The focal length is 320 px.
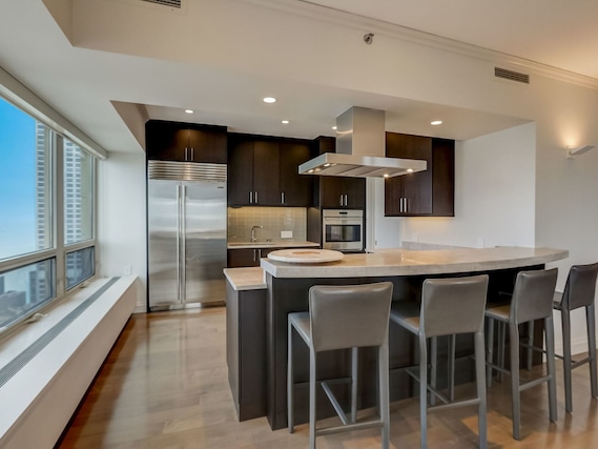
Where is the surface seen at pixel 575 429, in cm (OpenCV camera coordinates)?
(178, 132, 200)

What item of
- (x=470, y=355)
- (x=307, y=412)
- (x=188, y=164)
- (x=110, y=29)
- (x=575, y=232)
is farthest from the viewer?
(x=188, y=164)

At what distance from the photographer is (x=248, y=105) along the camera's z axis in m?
2.59

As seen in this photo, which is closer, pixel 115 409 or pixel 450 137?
pixel 115 409

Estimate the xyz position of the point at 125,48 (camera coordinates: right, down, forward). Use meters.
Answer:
(-0.96, -0.97, 1.76)

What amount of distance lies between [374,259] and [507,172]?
6.59ft

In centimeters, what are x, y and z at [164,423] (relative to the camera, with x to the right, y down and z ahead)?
(-89, 131, 210)

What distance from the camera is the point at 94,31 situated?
1706mm

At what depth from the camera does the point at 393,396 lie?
232 cm

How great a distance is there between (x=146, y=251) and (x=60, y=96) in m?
2.47

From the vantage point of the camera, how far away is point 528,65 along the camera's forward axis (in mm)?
2800

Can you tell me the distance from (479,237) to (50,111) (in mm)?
4249

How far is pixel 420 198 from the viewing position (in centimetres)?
398

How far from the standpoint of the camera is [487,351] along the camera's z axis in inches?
101

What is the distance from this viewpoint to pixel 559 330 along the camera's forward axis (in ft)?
10.1

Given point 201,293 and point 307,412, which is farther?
point 201,293

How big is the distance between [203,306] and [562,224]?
4.45 metres

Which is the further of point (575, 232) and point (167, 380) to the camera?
point (575, 232)

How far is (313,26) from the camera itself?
2104 mm

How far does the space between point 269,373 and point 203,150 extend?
3.32 meters

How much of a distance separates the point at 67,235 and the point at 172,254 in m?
1.34

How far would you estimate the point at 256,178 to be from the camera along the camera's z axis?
16.3 feet

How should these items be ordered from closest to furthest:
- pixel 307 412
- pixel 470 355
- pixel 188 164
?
pixel 307 412 < pixel 470 355 < pixel 188 164
